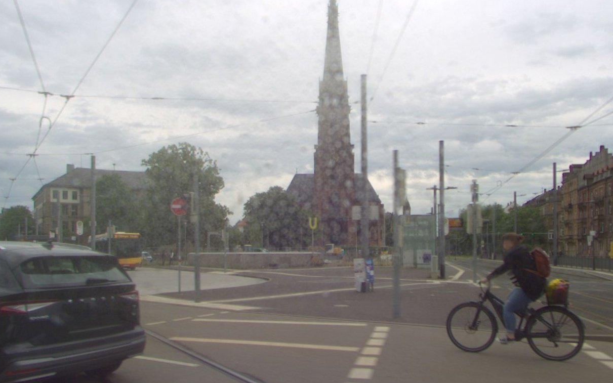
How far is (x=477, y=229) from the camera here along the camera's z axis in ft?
77.9

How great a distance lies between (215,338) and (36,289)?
4.54m

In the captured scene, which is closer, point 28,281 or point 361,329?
point 28,281

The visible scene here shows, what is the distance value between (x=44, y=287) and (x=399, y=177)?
8152 mm

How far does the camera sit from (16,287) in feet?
15.0

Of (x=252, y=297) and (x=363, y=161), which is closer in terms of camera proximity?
(x=252, y=297)

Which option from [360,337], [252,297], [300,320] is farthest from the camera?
[252,297]

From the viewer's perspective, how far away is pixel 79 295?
470 cm

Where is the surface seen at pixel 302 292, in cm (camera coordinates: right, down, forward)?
(-15, 370, 1866)

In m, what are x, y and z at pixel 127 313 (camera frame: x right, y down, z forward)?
(-1.85, 1.21, 5.05)

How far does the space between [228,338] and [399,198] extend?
4901 millimetres

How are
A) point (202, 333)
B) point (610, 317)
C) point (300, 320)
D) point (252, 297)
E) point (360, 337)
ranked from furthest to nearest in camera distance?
point (252, 297) → point (610, 317) → point (300, 320) → point (202, 333) → point (360, 337)

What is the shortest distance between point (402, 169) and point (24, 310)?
8.52 m

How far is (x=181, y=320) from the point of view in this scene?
10972 mm

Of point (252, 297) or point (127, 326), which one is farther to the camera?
point (252, 297)

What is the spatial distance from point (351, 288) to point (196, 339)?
12065 millimetres

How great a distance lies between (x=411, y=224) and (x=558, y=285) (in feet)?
113

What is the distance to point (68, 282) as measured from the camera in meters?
4.75

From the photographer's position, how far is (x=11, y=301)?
14.2 feet

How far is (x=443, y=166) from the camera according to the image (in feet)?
90.1

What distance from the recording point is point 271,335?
8745 mm

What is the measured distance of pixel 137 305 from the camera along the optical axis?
5.22 metres

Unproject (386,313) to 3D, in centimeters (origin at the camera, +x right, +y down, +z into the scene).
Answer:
(198, 288, 1193)
